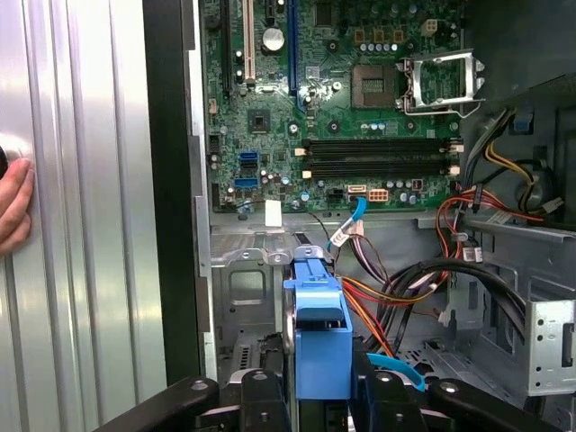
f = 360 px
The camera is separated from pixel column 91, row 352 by 36.8cm.
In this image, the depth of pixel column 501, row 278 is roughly 29.5cm.
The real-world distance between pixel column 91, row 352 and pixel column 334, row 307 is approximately 34.6cm.
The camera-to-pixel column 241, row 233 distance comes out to 35.0cm.
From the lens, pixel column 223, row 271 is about 36.7cm away.
